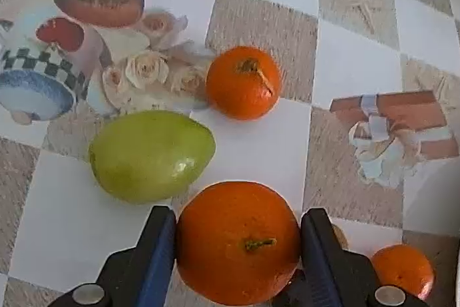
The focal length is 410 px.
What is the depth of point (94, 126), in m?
0.191
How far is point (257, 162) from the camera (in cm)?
20.9
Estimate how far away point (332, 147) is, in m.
0.225
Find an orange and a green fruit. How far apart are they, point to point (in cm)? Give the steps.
Orange: at (239, 234), depth ≈ 11.3 cm
Green fruit: at (146, 156), depth ≈ 15.9 cm
Offset in the image plane ≈ 4.0 cm
Depth offset = 15.9 − 11.3 = 4.6 cm
Total distance = √(offset in the image plane² + depth offset²) = √(4.0² + 4.6²) = 6.1 cm
